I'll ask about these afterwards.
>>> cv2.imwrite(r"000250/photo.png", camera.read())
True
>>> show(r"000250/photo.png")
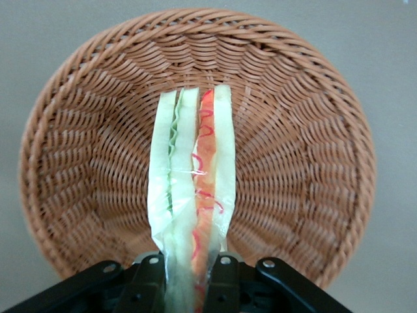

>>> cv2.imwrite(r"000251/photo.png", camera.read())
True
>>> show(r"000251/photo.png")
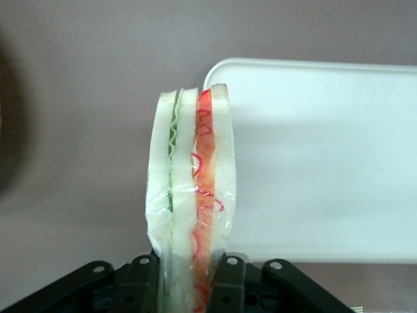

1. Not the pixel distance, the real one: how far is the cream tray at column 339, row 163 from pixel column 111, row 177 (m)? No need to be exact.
About 0.30 meters
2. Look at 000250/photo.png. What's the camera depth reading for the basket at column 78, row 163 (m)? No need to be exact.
About 0.23 meters
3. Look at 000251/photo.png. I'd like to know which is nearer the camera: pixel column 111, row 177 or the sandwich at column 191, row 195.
The sandwich at column 191, row 195
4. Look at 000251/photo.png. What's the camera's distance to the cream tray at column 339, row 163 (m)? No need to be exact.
About 0.33 meters
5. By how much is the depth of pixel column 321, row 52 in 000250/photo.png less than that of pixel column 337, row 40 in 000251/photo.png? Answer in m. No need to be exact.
0.06 meters
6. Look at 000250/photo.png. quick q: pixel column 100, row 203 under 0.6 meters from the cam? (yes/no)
Yes
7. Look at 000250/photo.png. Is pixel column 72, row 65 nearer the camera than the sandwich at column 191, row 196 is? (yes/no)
No
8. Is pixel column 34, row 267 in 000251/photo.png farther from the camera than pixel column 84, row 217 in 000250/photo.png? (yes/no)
Yes
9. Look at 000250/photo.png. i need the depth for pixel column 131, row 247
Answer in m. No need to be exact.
About 0.27 meters
